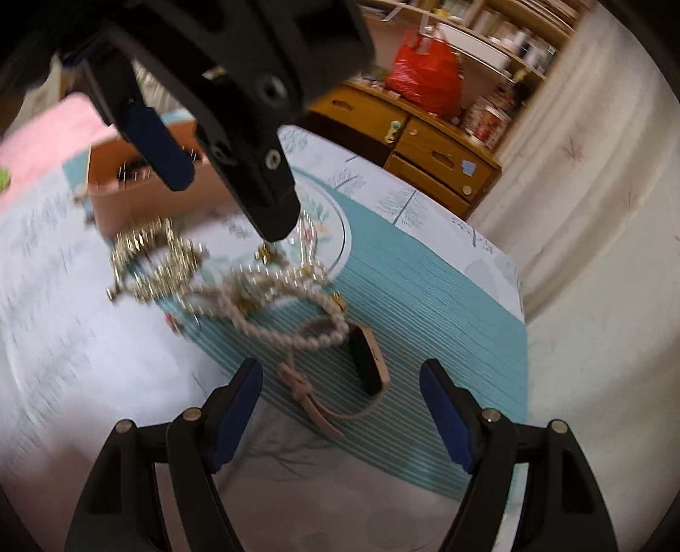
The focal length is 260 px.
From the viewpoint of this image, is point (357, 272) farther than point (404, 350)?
Yes

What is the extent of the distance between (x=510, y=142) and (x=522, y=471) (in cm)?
102.2

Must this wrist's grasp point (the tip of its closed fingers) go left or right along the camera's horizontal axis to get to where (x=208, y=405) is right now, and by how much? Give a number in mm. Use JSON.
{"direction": "left", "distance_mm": 47}

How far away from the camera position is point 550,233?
13.68 inches

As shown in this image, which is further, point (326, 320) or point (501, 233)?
point (501, 233)

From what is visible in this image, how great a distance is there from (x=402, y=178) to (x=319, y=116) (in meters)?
0.413

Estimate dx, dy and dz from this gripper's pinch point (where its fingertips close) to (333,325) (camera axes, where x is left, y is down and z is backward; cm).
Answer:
(0.6, -1.6, -3.1)

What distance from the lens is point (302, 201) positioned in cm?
25.5

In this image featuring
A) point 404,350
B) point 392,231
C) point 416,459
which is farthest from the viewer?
point 392,231

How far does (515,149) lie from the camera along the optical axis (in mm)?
617

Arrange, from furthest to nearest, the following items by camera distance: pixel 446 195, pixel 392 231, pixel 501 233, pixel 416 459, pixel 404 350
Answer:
pixel 446 195 → pixel 501 233 → pixel 392 231 → pixel 404 350 → pixel 416 459

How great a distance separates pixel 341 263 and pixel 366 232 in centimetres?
6.1

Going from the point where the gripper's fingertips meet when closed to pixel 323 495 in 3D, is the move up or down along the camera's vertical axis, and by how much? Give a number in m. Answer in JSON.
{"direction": "down", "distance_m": 0.076}

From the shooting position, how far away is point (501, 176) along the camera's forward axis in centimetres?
64.5

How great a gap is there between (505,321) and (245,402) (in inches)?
11.28

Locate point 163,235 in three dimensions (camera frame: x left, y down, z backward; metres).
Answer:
(0.139, -0.044, -0.165)

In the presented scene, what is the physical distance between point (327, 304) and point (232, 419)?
0.378 feet

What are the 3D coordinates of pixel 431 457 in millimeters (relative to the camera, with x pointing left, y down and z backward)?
(-61, 112, -142)

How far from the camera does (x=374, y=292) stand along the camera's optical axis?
0.701 ft

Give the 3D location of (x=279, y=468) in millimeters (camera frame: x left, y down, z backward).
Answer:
(33, 95, -113)

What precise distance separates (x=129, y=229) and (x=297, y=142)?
28.3cm

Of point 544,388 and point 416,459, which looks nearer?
point 416,459

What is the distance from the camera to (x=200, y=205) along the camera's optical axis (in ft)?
0.658

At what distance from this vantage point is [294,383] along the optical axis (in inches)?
5.22

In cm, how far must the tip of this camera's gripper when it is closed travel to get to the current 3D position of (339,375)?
3.5

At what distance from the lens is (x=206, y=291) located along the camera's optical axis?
0.161 metres

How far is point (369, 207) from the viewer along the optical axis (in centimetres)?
29.2
